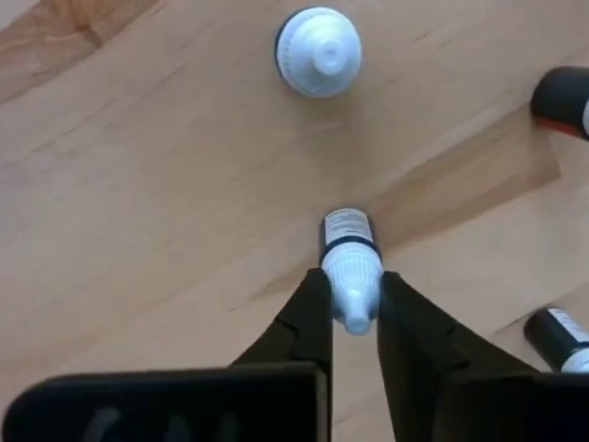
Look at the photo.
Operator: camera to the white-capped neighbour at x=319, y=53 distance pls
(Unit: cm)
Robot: 7 centimeters.
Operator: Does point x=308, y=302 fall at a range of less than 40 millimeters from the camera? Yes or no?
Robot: No.
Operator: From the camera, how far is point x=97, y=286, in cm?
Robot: 15 centimeters.
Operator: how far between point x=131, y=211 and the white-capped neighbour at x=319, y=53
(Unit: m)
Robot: 0.09 meters.
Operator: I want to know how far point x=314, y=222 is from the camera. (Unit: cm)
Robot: 14 centimeters.
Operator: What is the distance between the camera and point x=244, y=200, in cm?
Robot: 14 centimeters.
